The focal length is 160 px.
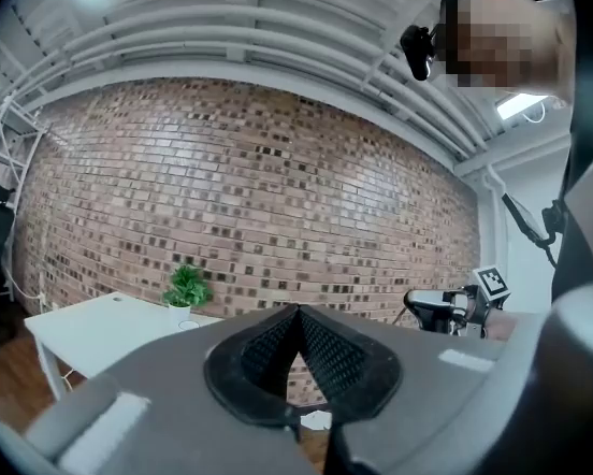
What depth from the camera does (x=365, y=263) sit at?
1040 mm

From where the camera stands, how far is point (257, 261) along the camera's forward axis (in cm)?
87.2

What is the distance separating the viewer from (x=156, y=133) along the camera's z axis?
2.444 feet

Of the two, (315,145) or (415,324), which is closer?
(315,145)

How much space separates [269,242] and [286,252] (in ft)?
0.367

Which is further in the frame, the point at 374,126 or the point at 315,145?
the point at 374,126

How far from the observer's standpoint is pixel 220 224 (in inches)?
32.89

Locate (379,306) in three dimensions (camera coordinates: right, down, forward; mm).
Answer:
(596, 503, 1050)

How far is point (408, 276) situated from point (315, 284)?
809mm

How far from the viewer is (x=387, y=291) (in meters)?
1.073

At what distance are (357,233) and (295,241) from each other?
1.383ft

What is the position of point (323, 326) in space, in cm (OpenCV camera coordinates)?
(1.5, 4.9, 8.3)

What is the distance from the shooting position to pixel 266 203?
90.6 centimetres

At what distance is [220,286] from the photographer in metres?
0.815

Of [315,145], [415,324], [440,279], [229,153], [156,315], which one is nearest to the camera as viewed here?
[156,315]

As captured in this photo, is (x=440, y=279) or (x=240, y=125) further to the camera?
(x=440, y=279)

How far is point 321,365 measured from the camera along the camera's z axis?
8.1 centimetres

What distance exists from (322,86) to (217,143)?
41.66 inches

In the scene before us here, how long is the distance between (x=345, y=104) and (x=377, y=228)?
1.086m

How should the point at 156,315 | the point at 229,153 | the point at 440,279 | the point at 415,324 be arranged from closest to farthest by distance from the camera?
1. the point at 156,315
2. the point at 229,153
3. the point at 415,324
4. the point at 440,279

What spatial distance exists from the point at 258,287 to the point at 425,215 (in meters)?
1.519

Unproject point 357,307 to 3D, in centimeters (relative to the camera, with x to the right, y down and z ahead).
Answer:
(40.4, 47.3, 100.5)

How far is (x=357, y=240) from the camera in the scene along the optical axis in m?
1.035
